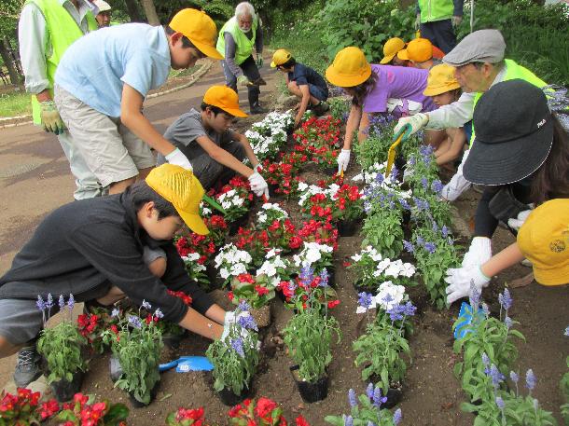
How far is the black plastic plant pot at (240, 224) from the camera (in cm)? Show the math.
Opposite edges: (229, 232), (248, 215)
Real size ≈ 22.0 cm
Apparent size = √((248 − 229)² + (232 − 215)²) = 25 px
Focal length ≈ 460 px
Depth = focal length × real size / apparent size = 460 × 22.0 / 25 = 404.8 cm
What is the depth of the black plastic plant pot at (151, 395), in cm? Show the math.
Opposite edges: (128, 395), (160, 381)
Real size ≈ 17.5 cm
Apparent size = √((160 − 128)² + (395 − 381)²) = 35 px
Depth = focal length × real size / apparent size = 460 × 17.5 / 35 = 230.0 cm
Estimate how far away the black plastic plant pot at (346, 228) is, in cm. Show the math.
Opposite edges: (336, 225), (357, 225)
Real size ≈ 15.6 cm
Apparent size = 357 − 336 = 21 px
Depth = focal length × real size / apparent size = 460 × 15.6 / 21 = 341.7 cm
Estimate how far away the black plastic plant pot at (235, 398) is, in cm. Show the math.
Opposite edges: (216, 394), (252, 391)
Real size ≈ 17.3 cm
Apparent size = √((252 − 216)² + (394 − 391)²) = 36 px
Depth = focal length × real size / apparent size = 460 × 17.3 / 36 = 221.1 cm
